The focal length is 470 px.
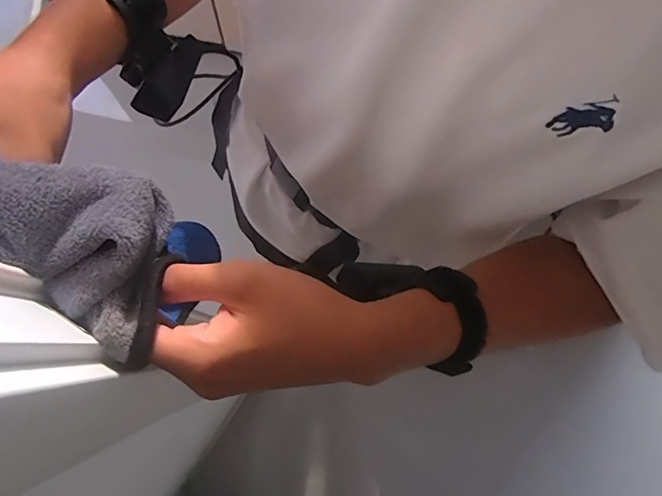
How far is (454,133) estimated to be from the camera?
263mm

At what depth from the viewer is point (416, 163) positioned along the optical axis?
0.998 feet

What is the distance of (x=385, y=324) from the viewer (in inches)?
10.06

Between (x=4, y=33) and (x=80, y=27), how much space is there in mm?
2067

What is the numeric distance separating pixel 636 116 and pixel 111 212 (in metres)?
0.224

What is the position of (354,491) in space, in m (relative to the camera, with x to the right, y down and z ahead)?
(0.066, 0.710, 1.382)

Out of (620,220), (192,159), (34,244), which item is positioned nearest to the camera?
(34,244)

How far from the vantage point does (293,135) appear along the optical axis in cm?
36.3

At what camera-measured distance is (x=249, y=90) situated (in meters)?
0.379

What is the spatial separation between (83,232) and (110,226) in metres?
0.013

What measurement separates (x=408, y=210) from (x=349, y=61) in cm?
13.6

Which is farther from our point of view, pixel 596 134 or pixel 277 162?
pixel 277 162

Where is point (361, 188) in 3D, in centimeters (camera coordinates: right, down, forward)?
(2.2, -4.5, 35.8)

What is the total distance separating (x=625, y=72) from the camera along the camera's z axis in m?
0.189

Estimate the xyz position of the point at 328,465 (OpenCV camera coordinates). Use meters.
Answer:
(-0.010, 0.631, 1.371)

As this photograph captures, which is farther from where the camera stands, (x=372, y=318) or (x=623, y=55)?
(x=372, y=318)

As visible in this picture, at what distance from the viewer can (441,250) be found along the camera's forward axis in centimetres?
41.3

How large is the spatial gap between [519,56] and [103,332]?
222mm

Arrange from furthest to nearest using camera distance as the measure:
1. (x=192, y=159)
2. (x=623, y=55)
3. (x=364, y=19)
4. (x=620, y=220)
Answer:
(x=192, y=159) → (x=620, y=220) → (x=364, y=19) → (x=623, y=55)

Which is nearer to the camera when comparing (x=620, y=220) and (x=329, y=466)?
(x=620, y=220)

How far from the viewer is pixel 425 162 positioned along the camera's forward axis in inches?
11.79

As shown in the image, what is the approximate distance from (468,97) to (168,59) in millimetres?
211

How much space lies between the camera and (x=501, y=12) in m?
0.196
